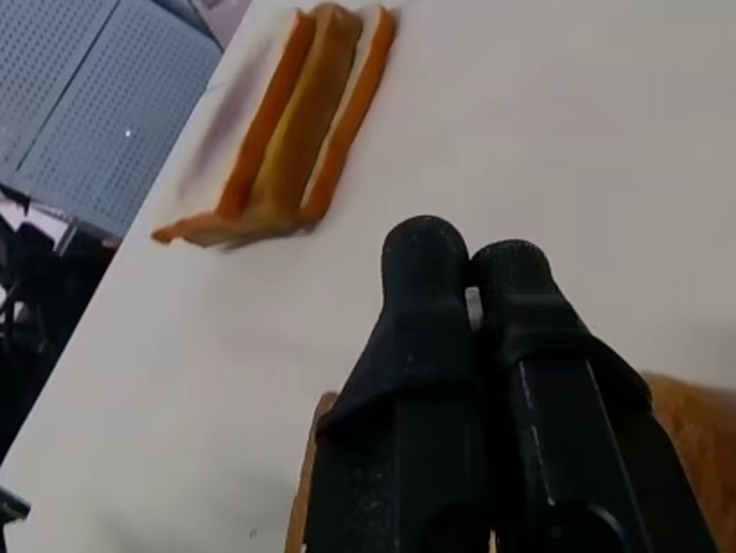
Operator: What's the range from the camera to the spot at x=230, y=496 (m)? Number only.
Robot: 0.292
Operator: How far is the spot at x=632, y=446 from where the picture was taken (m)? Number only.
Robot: 0.066
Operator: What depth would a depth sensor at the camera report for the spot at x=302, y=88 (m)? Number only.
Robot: 0.354
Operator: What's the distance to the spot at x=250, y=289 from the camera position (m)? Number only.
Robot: 0.375
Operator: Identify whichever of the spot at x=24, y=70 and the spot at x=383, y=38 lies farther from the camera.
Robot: spot at x=24, y=70
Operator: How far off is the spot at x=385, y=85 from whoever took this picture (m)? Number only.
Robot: 0.352
